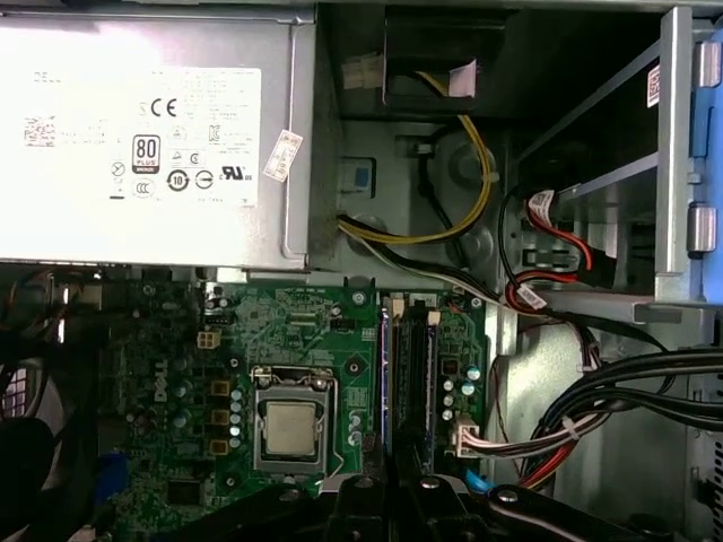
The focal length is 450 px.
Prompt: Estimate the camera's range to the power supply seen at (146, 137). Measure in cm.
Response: 13.8

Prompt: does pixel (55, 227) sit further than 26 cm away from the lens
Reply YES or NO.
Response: NO

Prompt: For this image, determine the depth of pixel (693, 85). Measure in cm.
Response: 13.1

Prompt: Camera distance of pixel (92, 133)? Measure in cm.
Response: 13.8

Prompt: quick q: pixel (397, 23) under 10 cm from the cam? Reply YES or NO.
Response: NO

